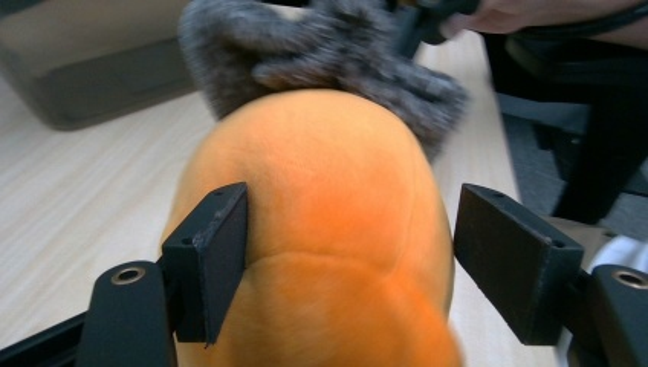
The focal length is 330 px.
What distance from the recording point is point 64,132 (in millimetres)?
269

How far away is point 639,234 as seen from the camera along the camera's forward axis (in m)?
1.042

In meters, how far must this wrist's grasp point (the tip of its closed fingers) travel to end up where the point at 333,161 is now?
0.028

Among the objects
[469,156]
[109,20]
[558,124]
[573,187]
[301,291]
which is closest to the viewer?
[301,291]

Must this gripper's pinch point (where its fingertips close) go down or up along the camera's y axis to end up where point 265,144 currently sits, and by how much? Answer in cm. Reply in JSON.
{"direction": "up", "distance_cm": 1.7}

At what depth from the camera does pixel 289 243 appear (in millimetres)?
84

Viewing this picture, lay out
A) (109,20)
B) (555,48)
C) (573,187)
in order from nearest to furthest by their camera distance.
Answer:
1. (555,48)
2. (109,20)
3. (573,187)

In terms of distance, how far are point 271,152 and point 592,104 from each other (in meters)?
0.414

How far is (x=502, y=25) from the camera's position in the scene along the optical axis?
23.3 cm

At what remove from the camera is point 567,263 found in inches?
2.53

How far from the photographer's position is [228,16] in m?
0.127

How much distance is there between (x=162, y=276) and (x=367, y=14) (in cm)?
10.5

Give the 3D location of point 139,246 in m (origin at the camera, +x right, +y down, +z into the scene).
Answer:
(-0.110, 0.039, 0.199)

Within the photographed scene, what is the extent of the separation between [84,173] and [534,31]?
0.355m

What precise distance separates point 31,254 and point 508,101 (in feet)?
5.107

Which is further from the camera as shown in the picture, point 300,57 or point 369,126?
point 300,57

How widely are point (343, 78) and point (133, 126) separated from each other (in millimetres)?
223

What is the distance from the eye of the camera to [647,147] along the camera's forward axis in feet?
1.214

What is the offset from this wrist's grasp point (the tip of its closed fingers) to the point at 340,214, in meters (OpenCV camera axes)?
(-0.006, 0.001, -0.028)

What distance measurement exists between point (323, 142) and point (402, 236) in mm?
32

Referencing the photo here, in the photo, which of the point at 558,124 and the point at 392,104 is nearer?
the point at 392,104

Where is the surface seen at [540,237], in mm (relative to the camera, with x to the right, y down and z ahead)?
(44, 11, 66)

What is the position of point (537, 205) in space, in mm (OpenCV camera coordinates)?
(715, 76, 1095)

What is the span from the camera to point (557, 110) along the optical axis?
132.2cm

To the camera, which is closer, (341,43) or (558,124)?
(341,43)

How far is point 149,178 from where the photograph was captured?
0.781 ft

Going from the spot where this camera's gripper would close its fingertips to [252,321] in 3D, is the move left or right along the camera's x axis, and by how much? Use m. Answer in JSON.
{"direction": "left", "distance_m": 0.028}
